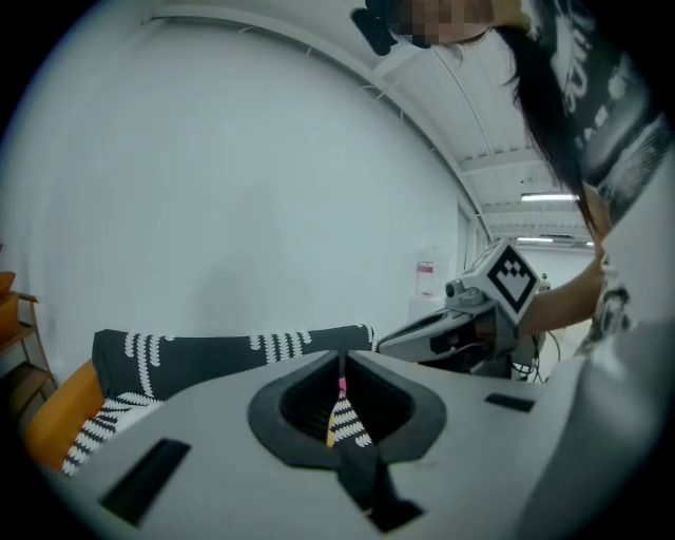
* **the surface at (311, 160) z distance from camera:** 81.3 cm
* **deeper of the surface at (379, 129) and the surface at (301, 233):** The surface at (379, 129)
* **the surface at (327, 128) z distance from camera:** 84.2 cm
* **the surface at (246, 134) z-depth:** 59.9 cm
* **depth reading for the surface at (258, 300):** 71.5 cm
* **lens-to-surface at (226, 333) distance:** 62.7 cm
